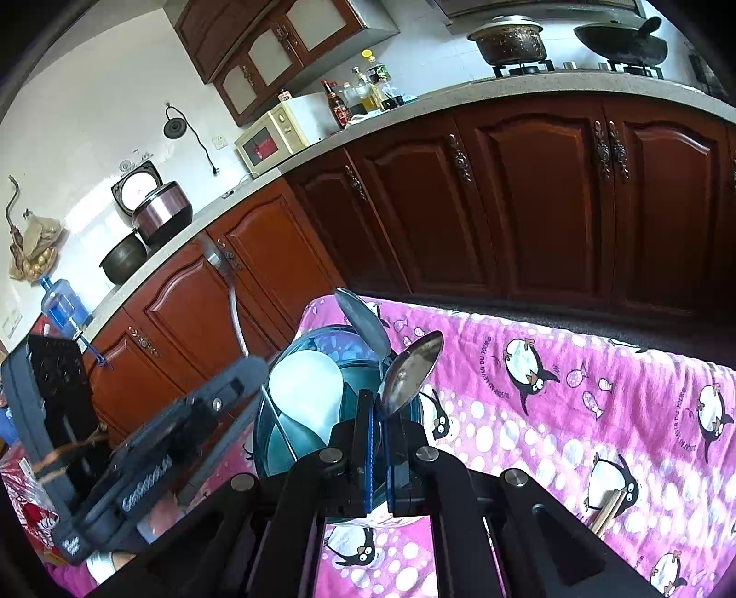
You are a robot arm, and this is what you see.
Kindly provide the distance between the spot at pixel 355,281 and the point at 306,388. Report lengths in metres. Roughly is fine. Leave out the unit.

1.22

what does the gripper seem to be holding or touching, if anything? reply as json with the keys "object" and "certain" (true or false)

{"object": "metal spoon", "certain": false}

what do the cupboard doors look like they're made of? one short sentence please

they look like they're made of dark reddish-brown wood.

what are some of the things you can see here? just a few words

cabinets, pots, microwave, bottles, spoons, penguin cloth

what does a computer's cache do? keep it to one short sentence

it keeps often-used data close by so it can be reached faster.

